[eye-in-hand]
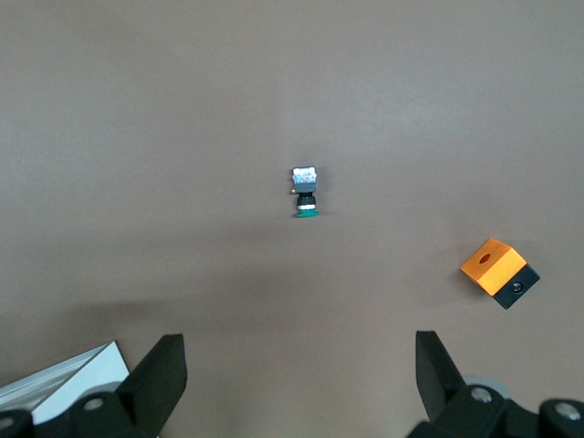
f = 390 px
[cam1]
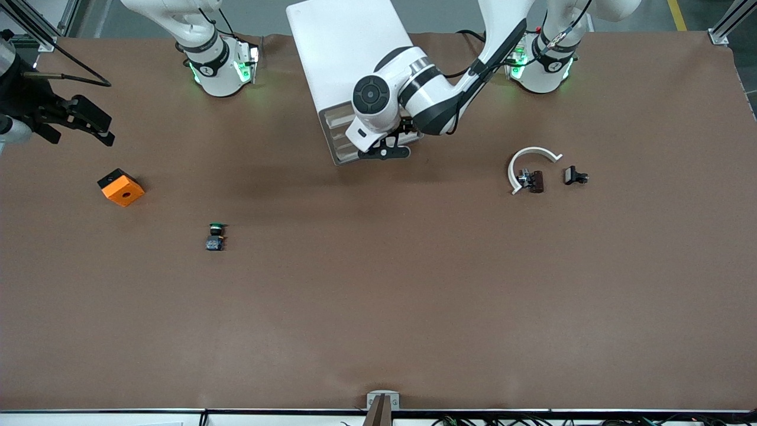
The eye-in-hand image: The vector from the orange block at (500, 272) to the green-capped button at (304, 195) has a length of 313 millimeters.
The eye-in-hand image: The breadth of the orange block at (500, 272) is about 95 millimeters.
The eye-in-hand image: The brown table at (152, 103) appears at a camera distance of 619 millimeters.
